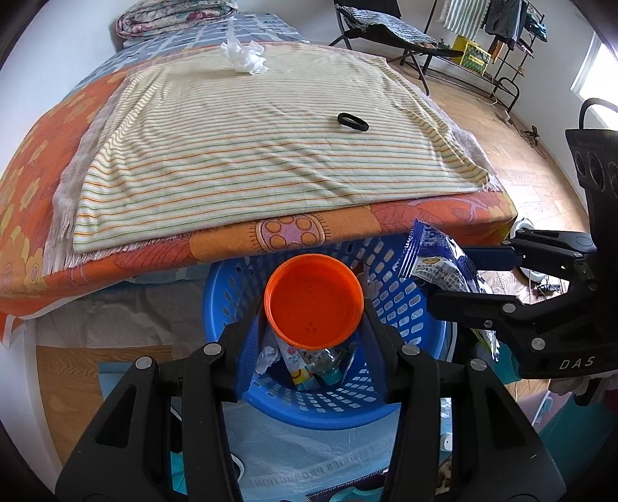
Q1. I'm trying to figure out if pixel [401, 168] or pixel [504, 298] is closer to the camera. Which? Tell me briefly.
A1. Pixel [504, 298] is nearer the lens.

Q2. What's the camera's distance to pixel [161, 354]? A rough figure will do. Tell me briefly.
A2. 15 inches or so.

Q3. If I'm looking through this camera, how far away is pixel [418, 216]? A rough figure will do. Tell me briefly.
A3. Its depth is about 9 inches.

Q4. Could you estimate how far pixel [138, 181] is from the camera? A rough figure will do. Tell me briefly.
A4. Roughly 7 inches from the viewpoint.

